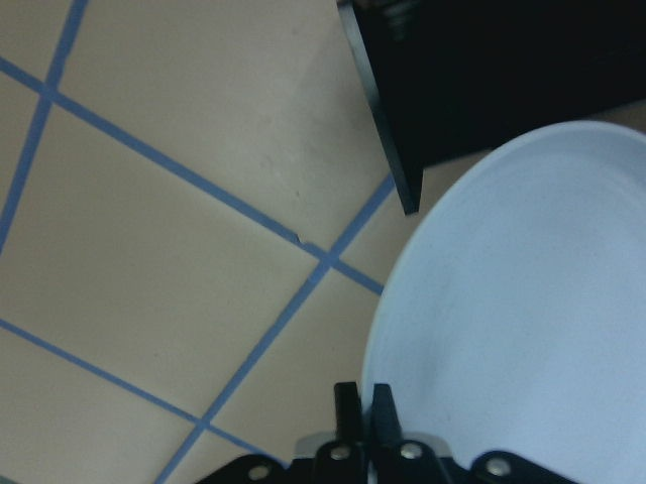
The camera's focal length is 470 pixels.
Order the surface at <121, 257> and the surface at <448, 282> by distance to the camera: which is closest? Tell me briefly. Answer: That's the surface at <448, 282>.
Order the surface at <503, 15> and the surface at <160, 426> by distance to the camera: which is closest? Tell me briefly. Answer: That's the surface at <503, 15>.
Order the surface at <245, 446> and the surface at <567, 132> by distance to the camera: which is closest? Tell me briefly. Answer: That's the surface at <567, 132>.
how far is the surface at <448, 282> from the surface at <160, 426> in real life
Tell me briefly. Answer: The distance is about 39.1 centimeters.
From the camera, how far is the surface at <287, 299>? Tell me briefly. Answer: The surface at <287, 299> sits about 38.5 centimeters away.
How far is the surface at <245, 446> from the surface at <287, 299>? Tell me briefly. Answer: roughly 18.6 centimeters
The surface at <567, 132> to the surface at <121, 257>, how far? Tell me briefly. Answer: Close to 33.2 centimeters.
